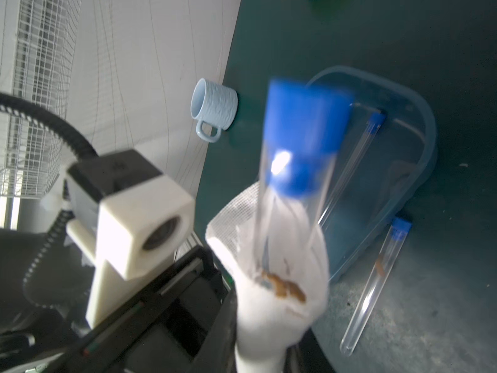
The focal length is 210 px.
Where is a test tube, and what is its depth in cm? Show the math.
Position in the image: (401, 226)
Edges: (342, 353), (403, 220)
Span in pixels = √((403 - 342)² + (353 - 220)²) = 146 px
Physical span ≈ 16.3 cm
Distance = focal length · physical span / span in pixels = 210 · 16.3 / 146 = 23.4 cm
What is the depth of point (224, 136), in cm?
55.7
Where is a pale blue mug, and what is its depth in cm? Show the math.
Position in the image: (214, 100)
Edges: (190, 104), (233, 119)
Span in pixels = √((233 - 190)² + (119 - 104)²) = 46 px
Physical span ≈ 11.1 cm
Distance = focal length · physical span / span in pixels = 210 · 11.1 / 46 = 50.7 cm
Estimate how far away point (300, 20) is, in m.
0.389
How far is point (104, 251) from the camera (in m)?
0.085
